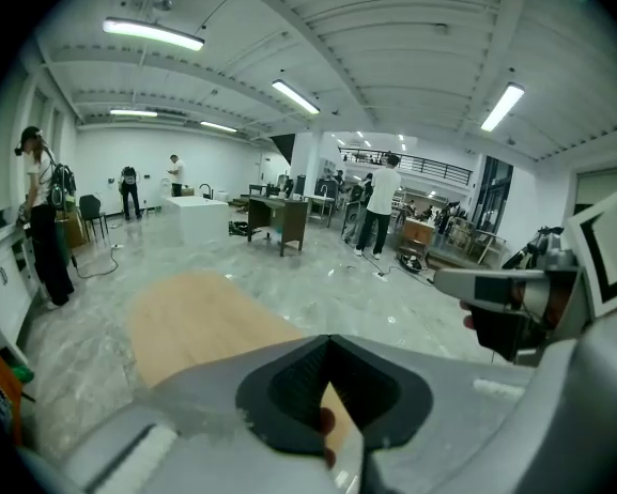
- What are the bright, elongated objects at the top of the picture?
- Ceiling lights
- What's the z-distance of the point seen at (282, 220) from the camera?
- 1.95 metres
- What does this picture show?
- A wide fisheye view from a gripper shows a large white-walled room with a shiny floor, desks, and several people standing around.
- Point (295, 203) — depth?
- 2.00 metres
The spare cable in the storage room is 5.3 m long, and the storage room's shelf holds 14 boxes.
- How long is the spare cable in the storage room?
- The spare cable is 5.3 m long.
- The table seen at (197, 319): less than 0.29 metres from camera? Write 1 for yes and 0 for no.
- 0
